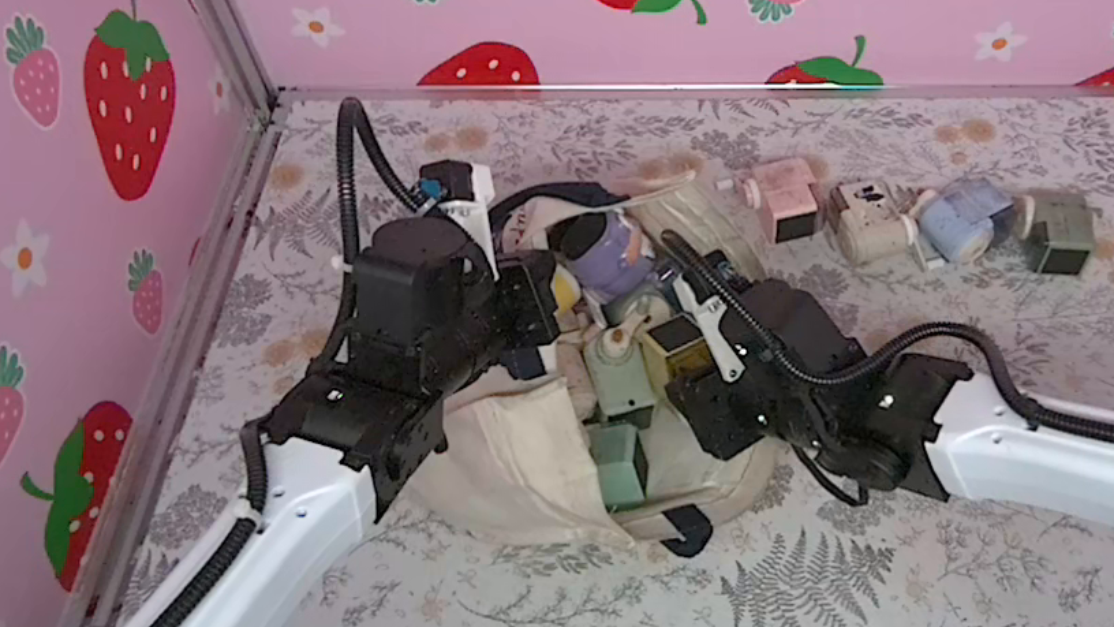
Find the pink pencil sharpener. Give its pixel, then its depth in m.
(787, 185), 1.076 m
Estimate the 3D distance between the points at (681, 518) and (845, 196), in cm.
41.1
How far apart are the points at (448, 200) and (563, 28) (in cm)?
52.3
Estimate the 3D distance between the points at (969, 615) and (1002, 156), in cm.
53.6
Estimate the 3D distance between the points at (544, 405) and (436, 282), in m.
0.181
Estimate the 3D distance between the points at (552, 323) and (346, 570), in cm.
34.8
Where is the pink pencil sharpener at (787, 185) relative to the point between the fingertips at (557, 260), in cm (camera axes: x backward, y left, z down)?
-26.0, -21.5, -6.3
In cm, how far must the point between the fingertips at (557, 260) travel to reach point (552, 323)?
10.8
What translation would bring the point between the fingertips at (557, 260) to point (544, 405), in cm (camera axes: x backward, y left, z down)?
6.8, 0.2, 10.4
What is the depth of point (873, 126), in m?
1.213
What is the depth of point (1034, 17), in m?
1.195
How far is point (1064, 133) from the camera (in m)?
1.208
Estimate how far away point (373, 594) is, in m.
0.857
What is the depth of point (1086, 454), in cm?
52.7
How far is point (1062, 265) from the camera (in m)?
1.046
